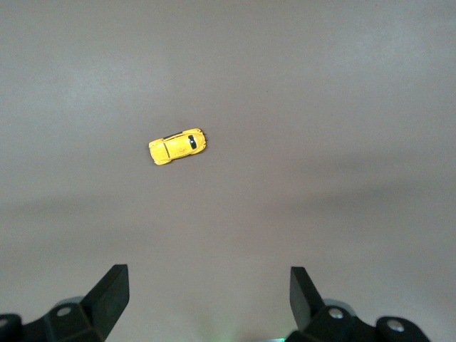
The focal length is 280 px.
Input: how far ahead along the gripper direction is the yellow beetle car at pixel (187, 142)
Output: Around 34.6 centimeters to go.
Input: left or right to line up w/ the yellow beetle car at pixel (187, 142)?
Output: Easy: left.
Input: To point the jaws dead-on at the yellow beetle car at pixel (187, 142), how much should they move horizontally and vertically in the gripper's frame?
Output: It's 6.2 centimeters left and 7.3 centimeters up.
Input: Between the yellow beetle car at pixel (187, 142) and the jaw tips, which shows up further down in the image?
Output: In the image, the jaw tips appear further down.
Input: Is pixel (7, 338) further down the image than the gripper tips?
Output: Yes.
